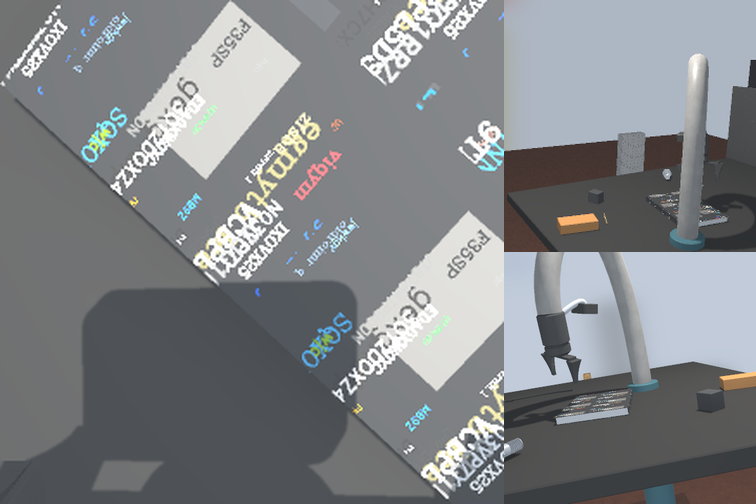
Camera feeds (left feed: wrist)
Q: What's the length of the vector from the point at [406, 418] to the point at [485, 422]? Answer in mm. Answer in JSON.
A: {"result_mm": 21}
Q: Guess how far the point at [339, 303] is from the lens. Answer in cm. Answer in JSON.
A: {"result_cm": 21.2}
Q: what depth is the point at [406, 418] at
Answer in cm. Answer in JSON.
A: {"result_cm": 21.1}
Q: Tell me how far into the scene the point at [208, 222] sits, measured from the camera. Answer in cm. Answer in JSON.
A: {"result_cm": 22.0}
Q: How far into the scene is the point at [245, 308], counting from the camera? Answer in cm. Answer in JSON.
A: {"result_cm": 22.0}
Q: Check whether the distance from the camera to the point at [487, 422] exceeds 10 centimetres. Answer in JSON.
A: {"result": true}
